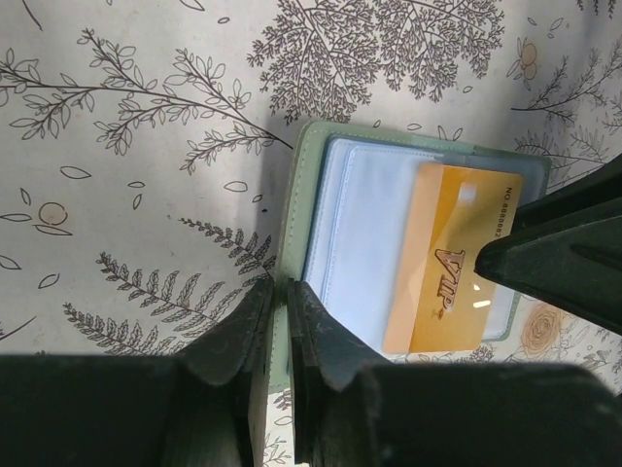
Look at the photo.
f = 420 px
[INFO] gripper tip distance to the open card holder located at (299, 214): 28 millimetres
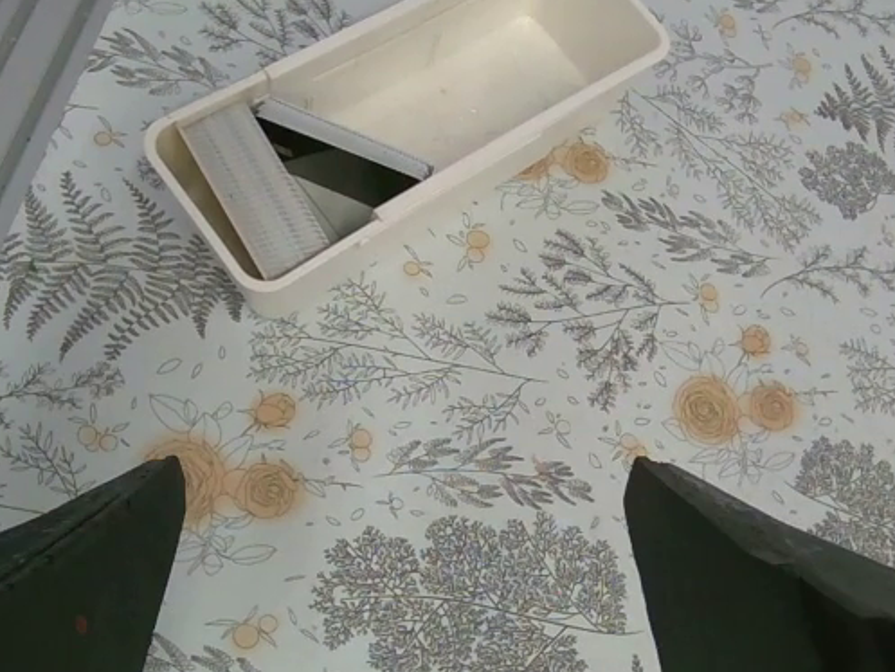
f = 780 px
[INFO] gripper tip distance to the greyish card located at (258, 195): 237 millimetres
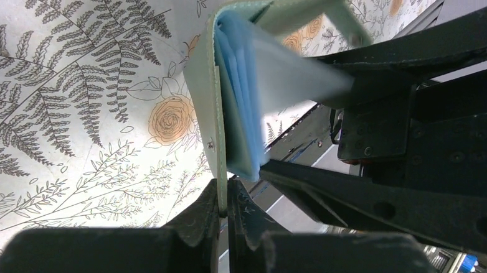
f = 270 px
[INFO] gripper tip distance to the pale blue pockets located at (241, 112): 56 millimetres
